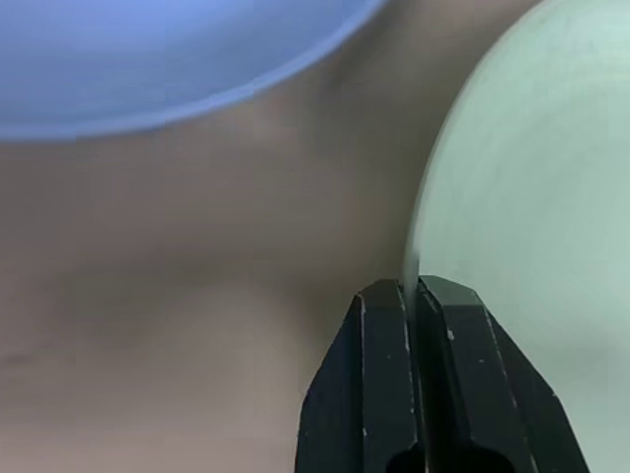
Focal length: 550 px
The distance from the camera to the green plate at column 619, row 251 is 14.4 centimetres.
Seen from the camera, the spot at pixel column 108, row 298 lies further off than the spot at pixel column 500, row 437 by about 5.1 centimetres.
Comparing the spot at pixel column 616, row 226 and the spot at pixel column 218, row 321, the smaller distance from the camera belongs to the spot at pixel column 218, row 321.
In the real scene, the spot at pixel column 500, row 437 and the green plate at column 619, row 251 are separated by 10.2 centimetres, point to point.
